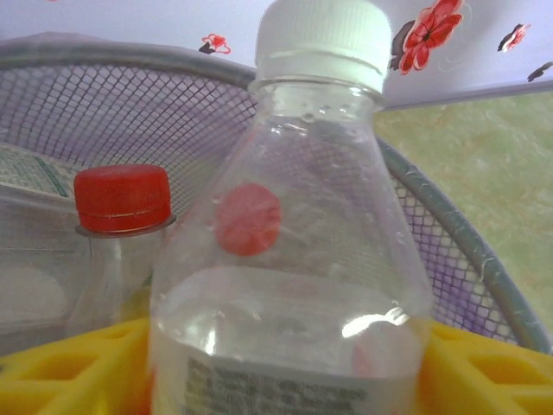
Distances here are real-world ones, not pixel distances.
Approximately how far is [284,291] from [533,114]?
2.205 feet

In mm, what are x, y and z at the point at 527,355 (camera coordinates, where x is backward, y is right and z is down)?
(-66, 50, 29)

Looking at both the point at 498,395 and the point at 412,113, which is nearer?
the point at 498,395

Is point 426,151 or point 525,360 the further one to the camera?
point 426,151

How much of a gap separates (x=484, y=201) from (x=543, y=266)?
0.352ft

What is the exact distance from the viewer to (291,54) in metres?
0.073

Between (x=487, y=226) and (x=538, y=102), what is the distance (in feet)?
0.964

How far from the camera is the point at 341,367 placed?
5.9 cm

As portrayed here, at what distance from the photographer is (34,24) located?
11.47 inches

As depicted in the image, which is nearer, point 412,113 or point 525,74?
point 412,113

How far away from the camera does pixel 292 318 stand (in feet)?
0.210

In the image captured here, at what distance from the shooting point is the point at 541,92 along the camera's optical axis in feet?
1.938

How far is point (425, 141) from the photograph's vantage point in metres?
0.500

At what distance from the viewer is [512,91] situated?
58.4 centimetres

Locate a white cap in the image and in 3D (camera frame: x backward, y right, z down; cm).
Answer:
[324,45], at (-7.1, 1.0, -3.4)

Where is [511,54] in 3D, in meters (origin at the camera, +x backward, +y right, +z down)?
(-0.514, 0.360, -0.233)

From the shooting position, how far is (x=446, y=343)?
0.072 m

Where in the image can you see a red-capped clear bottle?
[117, 251]
